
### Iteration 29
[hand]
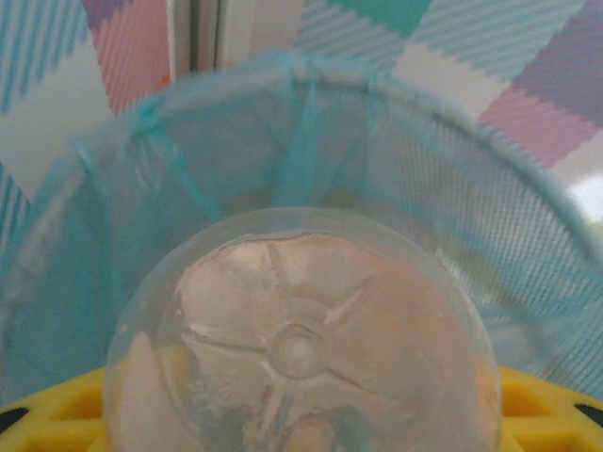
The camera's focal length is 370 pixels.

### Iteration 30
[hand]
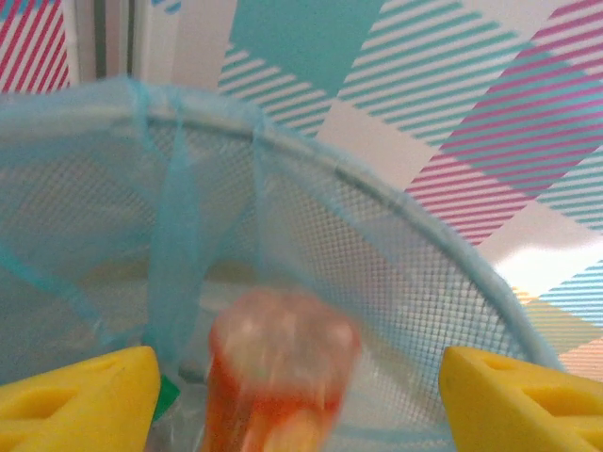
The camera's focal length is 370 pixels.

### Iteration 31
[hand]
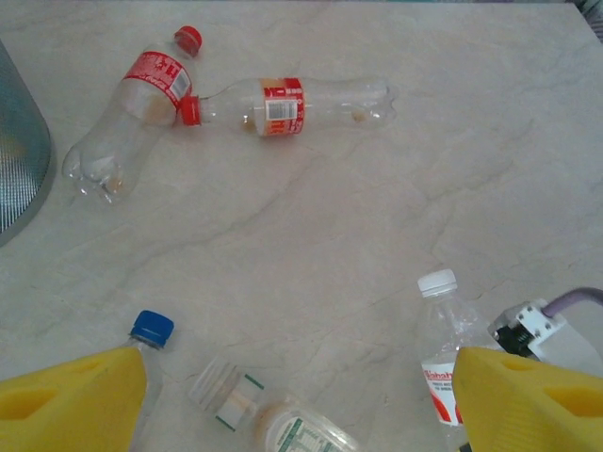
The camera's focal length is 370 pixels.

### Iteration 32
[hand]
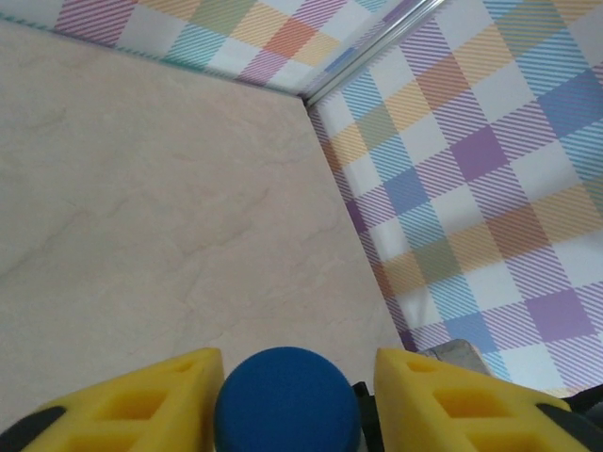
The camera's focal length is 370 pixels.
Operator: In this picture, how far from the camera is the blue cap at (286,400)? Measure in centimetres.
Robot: 8.0 cm
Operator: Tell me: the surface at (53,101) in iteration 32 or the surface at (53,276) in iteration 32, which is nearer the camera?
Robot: the surface at (53,276) in iteration 32
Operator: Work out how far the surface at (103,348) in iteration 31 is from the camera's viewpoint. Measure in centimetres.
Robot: 31.7 cm
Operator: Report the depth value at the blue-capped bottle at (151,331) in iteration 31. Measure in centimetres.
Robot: 29.3 cm
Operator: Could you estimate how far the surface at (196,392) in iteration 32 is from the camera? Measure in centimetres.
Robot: 7.0 cm
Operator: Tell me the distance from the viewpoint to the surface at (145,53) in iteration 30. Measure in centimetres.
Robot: 28.5 cm
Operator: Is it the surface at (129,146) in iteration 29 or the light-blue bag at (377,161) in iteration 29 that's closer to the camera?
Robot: the surface at (129,146) in iteration 29
